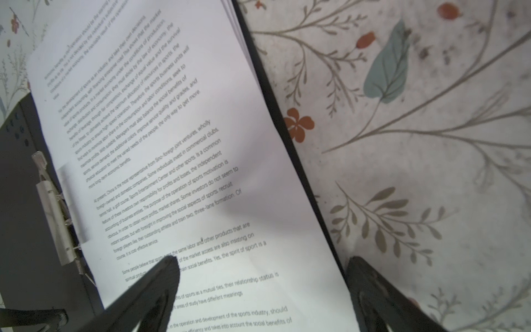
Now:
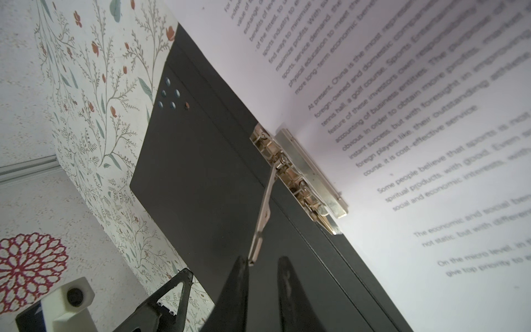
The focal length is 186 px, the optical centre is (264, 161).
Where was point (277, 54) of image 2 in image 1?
[82, 150]
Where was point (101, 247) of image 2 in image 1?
out of view
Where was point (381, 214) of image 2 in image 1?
[118, 282]
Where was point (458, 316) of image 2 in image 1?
out of view
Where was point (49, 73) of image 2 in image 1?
out of view
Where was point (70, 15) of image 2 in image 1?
out of view
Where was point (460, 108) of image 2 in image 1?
[147, 233]
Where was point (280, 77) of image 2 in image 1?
[81, 165]
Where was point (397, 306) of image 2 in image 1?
out of view
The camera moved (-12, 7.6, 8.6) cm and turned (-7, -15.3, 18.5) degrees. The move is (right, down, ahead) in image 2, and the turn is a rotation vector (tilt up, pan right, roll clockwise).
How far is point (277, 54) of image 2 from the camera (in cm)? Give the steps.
Same point in image 1: (82, 150)
Lens distortion: small, but non-square pixels can throw off triangulation
Depth ≈ 11.7 cm
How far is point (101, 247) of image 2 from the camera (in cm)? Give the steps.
Same point in image 1: out of view, so can't triangulate
Depth ≈ 57.0 cm
